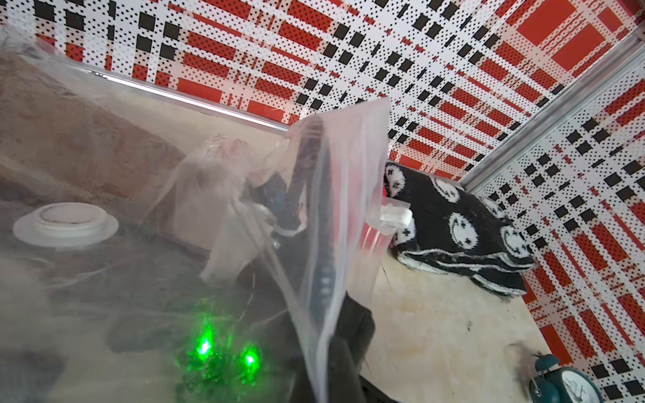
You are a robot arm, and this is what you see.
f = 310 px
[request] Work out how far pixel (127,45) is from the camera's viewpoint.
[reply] ~43.1 centimeters
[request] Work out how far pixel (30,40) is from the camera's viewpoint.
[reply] ~38.7 centimeters
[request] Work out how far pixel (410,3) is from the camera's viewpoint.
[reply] ~46.2 centimeters
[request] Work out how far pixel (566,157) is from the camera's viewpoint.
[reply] ~66.2 centimeters
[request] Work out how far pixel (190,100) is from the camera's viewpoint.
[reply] ~48.9 centimeters
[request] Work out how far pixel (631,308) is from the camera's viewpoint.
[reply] ~56.2 centimeters
